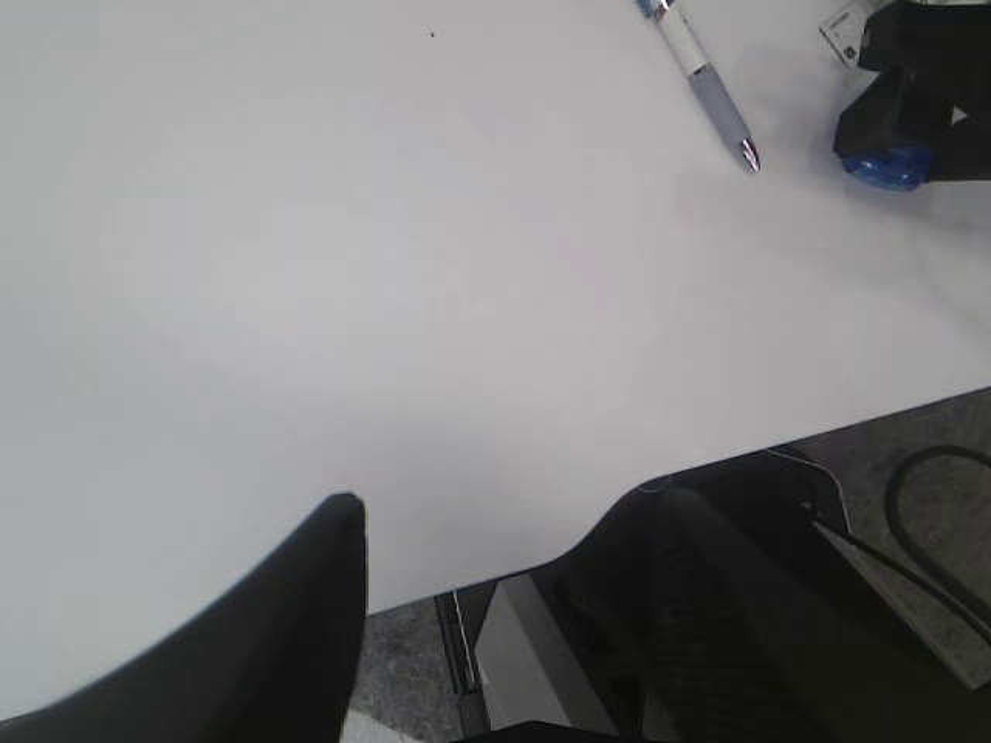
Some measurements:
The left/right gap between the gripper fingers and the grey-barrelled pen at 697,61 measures 9.1 centimetres to the right.
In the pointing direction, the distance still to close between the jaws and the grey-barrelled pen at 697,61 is 28.6 centimetres.
